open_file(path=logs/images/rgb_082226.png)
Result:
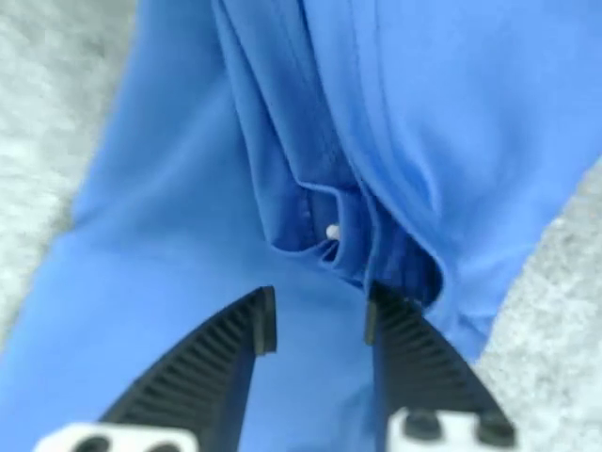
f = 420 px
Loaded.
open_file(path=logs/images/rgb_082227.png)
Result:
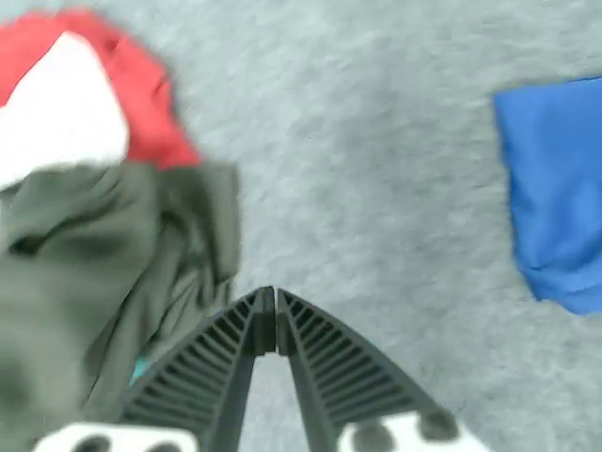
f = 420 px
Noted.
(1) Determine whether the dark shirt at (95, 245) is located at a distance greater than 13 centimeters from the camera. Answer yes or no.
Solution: Yes.
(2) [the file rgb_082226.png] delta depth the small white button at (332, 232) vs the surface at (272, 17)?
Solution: ~2.2 centimeters.
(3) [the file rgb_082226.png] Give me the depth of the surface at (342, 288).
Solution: ~13.1 centimeters.
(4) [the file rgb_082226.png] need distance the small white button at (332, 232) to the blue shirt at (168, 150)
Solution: ~5.1 centimeters.
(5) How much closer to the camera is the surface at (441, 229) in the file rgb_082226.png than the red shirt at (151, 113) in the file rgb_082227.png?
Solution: 18.0 centimeters.
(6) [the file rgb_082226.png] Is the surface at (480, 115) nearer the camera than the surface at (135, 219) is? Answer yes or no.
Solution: Yes.
